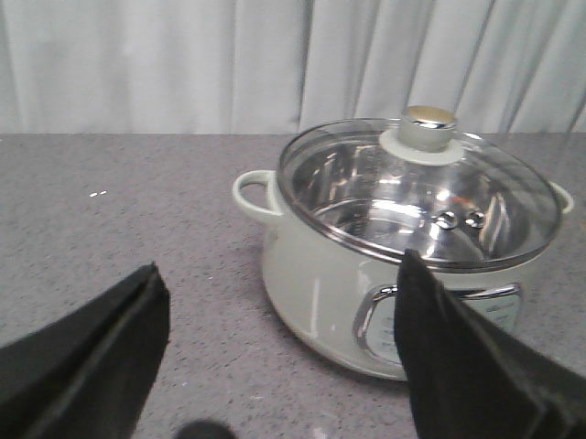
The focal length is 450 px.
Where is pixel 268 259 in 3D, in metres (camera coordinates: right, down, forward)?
(-0.022, 0.053, 0.397)

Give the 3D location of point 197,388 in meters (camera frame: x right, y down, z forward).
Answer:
(-0.076, 0.149, 0.355)

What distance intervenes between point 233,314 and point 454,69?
0.577 meters

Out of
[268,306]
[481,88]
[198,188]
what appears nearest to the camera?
[268,306]

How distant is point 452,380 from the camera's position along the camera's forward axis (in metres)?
0.087

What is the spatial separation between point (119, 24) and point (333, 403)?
565 mm

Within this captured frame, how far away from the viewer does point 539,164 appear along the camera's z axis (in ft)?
2.469

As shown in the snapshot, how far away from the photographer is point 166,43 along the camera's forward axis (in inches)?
26.00

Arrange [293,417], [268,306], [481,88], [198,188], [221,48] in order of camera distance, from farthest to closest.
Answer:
[481,88], [221,48], [198,188], [268,306], [293,417]

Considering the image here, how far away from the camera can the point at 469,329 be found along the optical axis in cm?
8.4

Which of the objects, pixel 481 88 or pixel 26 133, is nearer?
pixel 26 133

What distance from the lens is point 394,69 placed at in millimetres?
751

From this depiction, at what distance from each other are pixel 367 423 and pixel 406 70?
0.586 metres

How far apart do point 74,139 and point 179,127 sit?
0.518 ft

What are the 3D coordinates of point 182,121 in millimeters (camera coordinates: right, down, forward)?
(-182, -128, 735)

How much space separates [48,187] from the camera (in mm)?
575

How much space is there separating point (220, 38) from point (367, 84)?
0.823ft

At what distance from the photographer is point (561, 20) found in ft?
2.453

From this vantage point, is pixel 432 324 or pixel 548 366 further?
pixel 432 324

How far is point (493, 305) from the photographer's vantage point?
0.309 meters

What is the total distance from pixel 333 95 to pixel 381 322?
1.657 feet

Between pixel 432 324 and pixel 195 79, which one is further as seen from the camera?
pixel 195 79

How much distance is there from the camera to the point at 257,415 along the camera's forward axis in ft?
1.117
